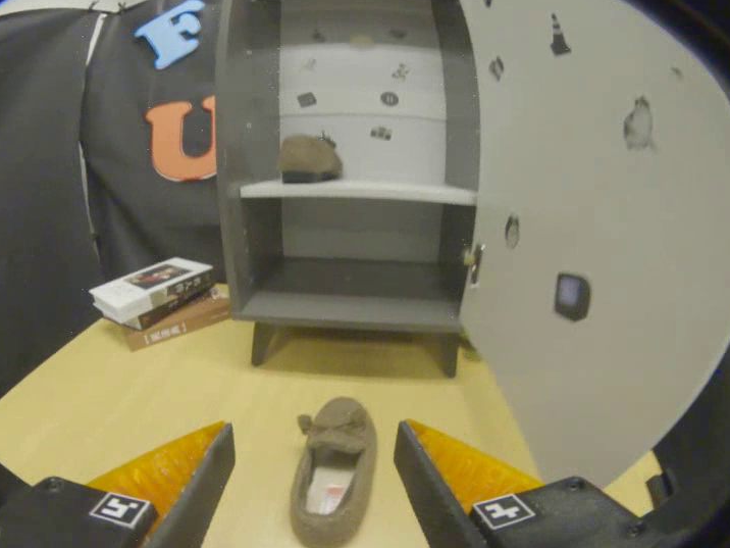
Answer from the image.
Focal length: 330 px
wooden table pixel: (138,398)
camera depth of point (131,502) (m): 0.05
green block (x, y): not found
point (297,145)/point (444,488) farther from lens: point (297,145)
